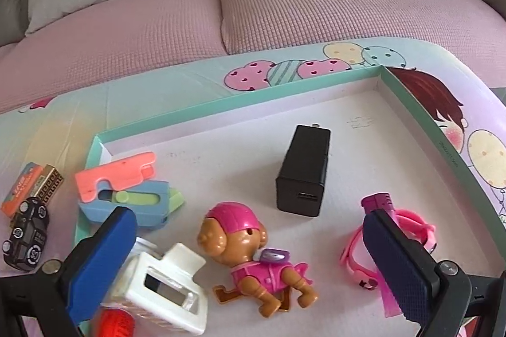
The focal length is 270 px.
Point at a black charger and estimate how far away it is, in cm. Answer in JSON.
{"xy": [304, 175], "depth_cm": 16.4}
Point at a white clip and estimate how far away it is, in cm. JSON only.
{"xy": [162, 286], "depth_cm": 13.9}
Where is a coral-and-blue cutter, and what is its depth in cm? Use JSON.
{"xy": [127, 189], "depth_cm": 18.7}
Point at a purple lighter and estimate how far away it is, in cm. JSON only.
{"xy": [378, 202], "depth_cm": 15.7}
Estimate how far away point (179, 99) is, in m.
0.296
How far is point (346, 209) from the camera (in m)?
0.185
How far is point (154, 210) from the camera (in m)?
0.182
